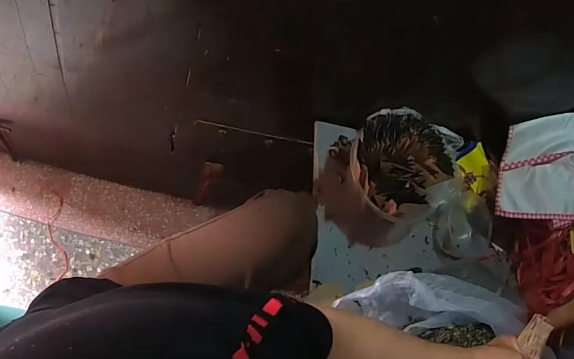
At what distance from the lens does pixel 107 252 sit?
3.092ft

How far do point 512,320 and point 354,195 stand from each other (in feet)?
1.098

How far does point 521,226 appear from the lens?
0.632 metres

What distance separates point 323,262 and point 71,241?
0.715m

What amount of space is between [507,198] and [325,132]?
35.6 centimetres

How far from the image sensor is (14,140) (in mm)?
802

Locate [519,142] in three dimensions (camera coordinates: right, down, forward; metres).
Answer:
(0.434, -0.051, 0.622)

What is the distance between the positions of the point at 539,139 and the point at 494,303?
0.319 meters

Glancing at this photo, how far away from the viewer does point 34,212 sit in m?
0.895

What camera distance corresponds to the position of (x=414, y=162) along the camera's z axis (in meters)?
0.529

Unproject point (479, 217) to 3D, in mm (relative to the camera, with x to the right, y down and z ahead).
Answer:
(366, 85, 672)

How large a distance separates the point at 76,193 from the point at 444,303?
943mm

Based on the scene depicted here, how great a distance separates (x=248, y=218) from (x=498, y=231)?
1.643 feet

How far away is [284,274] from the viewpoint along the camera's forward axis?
49.9 centimetres

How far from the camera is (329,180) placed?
0.613 m

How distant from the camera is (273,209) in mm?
513

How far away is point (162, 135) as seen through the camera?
0.780m

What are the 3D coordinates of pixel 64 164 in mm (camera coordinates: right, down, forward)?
(-611, -22, 939)
